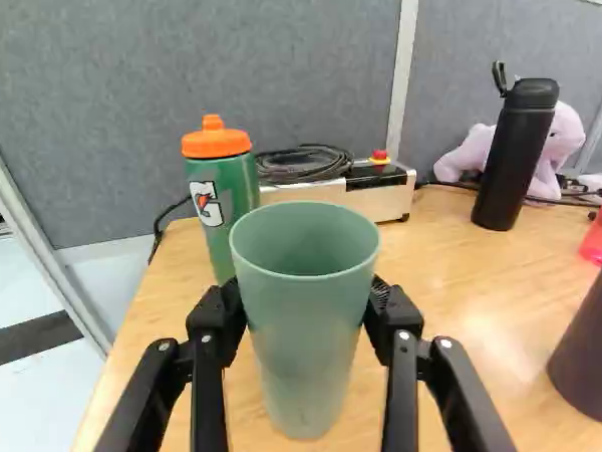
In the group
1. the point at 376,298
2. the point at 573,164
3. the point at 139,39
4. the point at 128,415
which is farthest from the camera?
the point at 573,164

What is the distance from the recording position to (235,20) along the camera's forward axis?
1.494ft

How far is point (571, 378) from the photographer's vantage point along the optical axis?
7.34 inches

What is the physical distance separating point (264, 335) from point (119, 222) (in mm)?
590

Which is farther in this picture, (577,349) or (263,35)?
(263,35)

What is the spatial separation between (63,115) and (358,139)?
0.616 m

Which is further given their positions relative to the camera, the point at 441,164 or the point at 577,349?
the point at 441,164

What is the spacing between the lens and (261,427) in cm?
19.7

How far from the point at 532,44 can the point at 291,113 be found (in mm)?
688

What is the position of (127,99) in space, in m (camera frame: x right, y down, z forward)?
(-0.333, -0.242, 0.469)

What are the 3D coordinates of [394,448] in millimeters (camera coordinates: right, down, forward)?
(31, 73, 75)

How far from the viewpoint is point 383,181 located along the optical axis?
1.417 feet

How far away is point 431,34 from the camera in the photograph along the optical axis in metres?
0.545

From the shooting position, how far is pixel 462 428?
0.085 m

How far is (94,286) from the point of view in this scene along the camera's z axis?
1.992ft

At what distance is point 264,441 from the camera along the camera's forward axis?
188mm

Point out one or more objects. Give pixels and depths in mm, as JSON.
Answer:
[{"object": "green bottle", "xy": [220, 195], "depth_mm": 256}, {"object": "wooden table", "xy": [458, 311], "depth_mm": 286}, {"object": "box", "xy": [388, 195], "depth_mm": 447}, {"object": "purple plush", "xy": [565, 145], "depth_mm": 457}, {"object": "black flask", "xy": [519, 156], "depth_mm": 378}, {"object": "green cup", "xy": [308, 351], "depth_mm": 126}]

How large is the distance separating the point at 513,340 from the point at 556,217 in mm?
400
